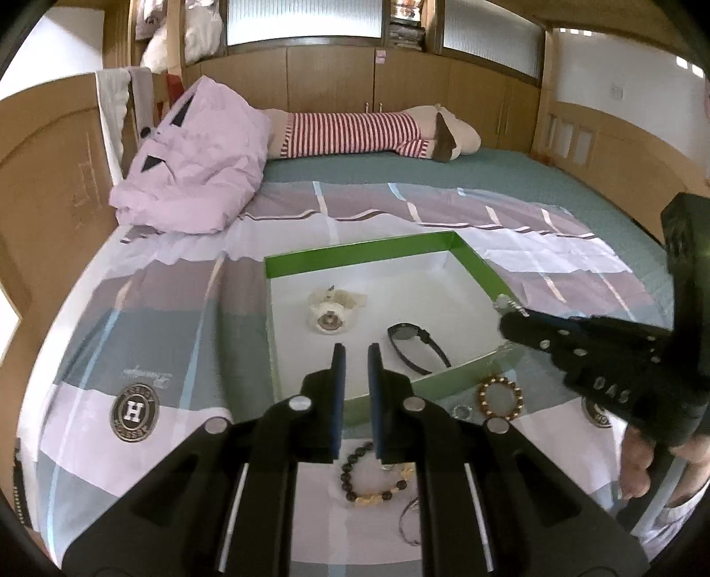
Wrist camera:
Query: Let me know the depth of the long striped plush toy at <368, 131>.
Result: Estimated at 90.0 centimetres.
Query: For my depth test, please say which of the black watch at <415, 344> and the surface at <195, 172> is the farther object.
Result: My answer is the surface at <195, 172>.
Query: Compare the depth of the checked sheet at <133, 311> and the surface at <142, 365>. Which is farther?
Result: Looks like the checked sheet at <133, 311>.
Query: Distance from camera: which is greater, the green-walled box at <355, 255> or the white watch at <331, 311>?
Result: The green-walled box sits farther back.
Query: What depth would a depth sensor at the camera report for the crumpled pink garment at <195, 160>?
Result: Around 48.9 centimetres.
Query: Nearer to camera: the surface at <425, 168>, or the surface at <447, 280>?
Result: Closer: the surface at <447, 280>
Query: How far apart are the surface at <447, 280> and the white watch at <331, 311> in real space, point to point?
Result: Around 19.9 centimetres.
